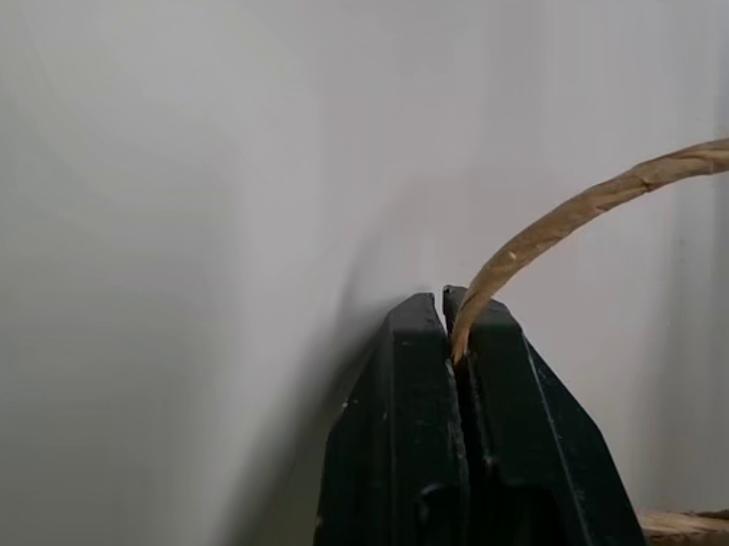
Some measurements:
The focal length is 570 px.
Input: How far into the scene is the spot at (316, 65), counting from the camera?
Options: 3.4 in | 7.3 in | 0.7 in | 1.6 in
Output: 3.4 in
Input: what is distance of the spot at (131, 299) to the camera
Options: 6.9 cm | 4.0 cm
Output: 6.9 cm
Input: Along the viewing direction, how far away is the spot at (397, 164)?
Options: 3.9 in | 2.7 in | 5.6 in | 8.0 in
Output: 3.9 in
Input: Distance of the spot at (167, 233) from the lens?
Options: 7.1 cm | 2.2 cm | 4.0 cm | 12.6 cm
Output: 7.1 cm
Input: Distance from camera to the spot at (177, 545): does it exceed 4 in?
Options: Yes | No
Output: No
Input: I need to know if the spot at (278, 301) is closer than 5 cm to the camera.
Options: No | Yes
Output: No
